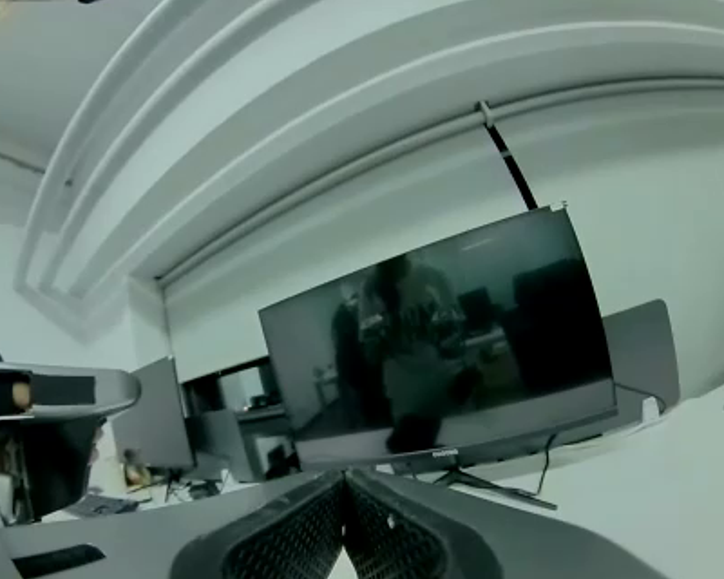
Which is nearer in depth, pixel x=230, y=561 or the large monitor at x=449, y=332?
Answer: Pixel x=230, y=561.
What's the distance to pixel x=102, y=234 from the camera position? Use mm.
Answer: 1076 millimeters.
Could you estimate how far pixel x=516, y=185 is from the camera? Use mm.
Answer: 816 millimeters.
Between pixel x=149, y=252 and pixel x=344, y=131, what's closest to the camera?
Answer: Pixel x=344, y=131.
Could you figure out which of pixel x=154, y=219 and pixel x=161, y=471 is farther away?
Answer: Pixel x=154, y=219.
